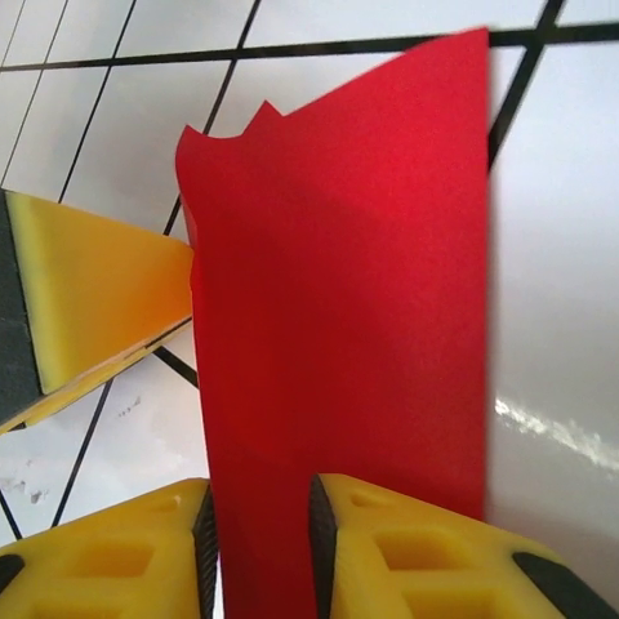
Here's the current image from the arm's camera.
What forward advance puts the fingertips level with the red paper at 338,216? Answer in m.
0.050 m.

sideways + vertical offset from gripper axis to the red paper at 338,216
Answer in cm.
1.8 cm right, then 4.0 cm up.

